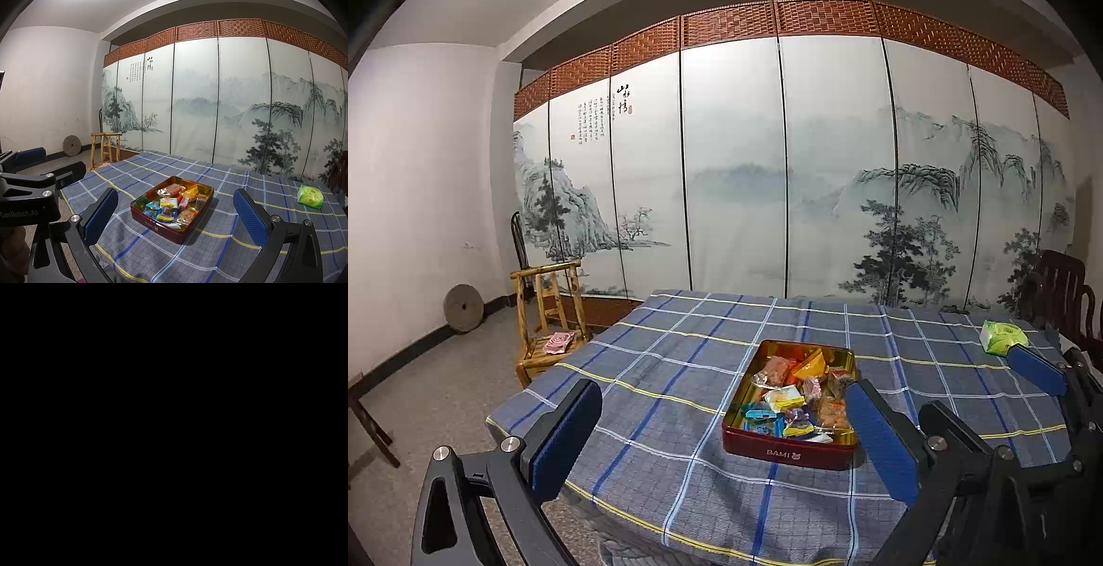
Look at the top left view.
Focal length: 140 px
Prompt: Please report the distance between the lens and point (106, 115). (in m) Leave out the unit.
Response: 2.104

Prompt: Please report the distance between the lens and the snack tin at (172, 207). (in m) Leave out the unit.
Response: 0.370

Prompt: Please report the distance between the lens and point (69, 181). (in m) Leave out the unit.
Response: 0.086

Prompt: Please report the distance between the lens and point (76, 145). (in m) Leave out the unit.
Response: 2.542

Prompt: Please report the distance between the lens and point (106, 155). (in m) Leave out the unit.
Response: 1.515

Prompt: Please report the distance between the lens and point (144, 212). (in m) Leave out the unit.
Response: 0.354

